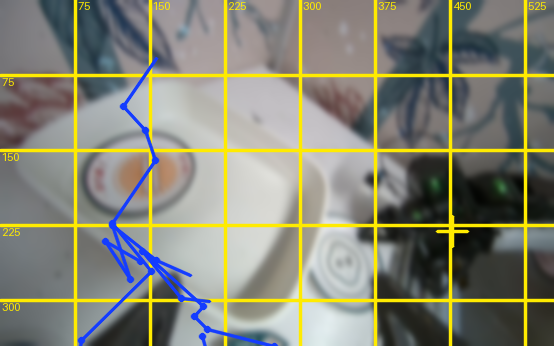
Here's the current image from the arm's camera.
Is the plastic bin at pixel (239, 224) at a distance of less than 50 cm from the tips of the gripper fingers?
yes

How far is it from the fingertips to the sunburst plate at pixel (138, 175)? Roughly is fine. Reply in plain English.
Distance from the fingertips to the sunburst plate at pixel (138, 175): 39 cm.

